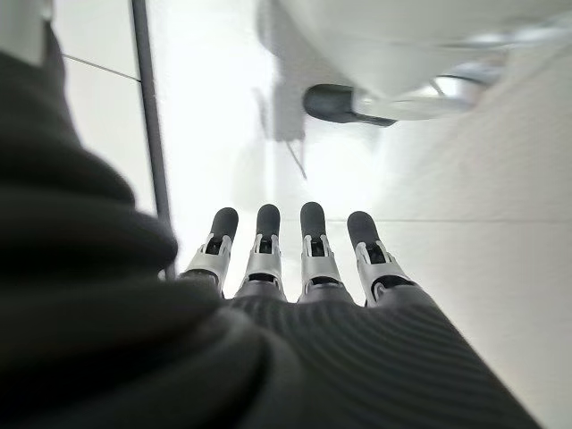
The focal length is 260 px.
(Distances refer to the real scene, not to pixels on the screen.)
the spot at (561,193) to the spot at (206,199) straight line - 67.0 centimeters
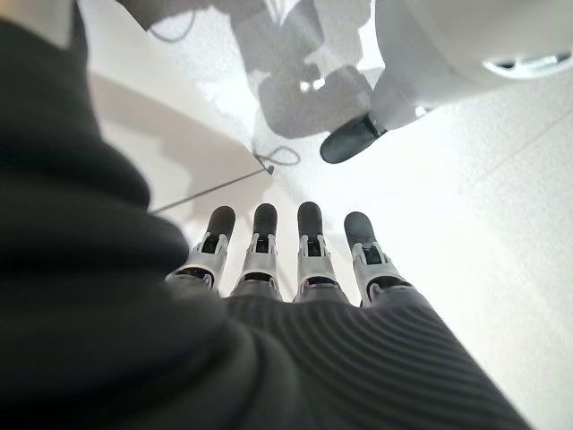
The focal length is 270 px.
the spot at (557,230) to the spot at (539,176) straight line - 11.1 centimeters
